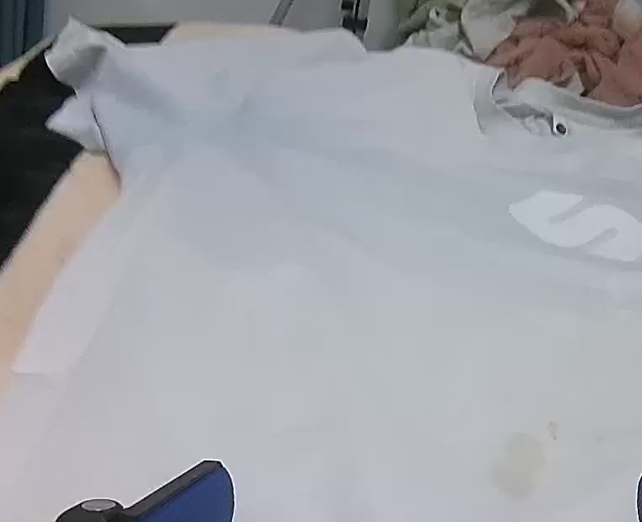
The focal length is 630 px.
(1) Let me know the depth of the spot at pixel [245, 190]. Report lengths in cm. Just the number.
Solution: 35.0
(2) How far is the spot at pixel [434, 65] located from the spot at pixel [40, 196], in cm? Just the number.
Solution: 32.7
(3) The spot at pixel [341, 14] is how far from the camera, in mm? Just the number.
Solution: 1417
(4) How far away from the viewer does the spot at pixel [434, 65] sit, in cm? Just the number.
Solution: 49.9
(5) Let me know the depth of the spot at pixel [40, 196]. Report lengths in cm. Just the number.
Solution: 31.7
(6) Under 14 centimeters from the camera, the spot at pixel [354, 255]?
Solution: no
